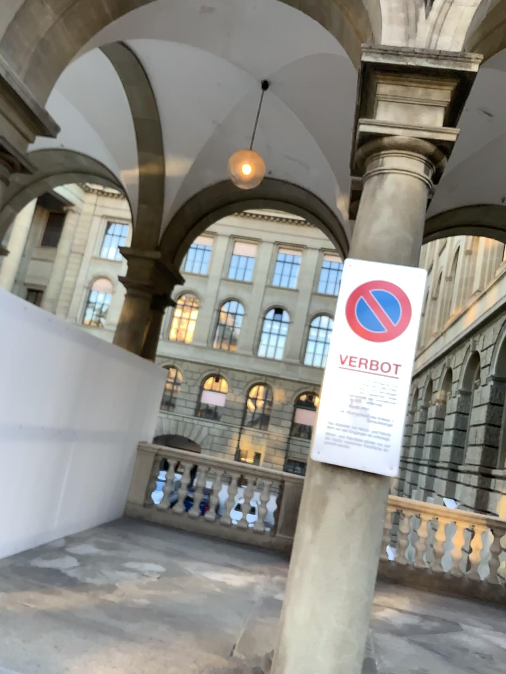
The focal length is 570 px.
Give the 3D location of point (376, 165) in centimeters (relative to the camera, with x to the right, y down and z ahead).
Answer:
(65, -86, 296)

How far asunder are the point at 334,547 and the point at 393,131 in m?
2.09

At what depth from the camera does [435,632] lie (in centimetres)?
497

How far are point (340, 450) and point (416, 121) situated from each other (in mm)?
1743

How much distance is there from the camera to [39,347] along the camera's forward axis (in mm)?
4785

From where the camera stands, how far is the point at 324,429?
8.87ft

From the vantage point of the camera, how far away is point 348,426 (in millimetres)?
2666

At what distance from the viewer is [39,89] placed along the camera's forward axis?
4.30m

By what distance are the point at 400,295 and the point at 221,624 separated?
2.90 metres

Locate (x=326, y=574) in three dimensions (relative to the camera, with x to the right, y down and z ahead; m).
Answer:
(0.34, 1.12, 2.59)

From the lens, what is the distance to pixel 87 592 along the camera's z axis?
4.20 meters

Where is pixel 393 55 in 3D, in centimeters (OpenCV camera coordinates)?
(74, -144, 297)

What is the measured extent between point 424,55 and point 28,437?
4.15 meters

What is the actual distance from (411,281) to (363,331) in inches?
13.7

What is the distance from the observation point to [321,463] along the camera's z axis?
8.84 feet

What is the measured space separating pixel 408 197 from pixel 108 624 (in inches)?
129

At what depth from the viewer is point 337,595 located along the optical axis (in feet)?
8.51

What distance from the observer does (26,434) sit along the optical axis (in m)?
4.84
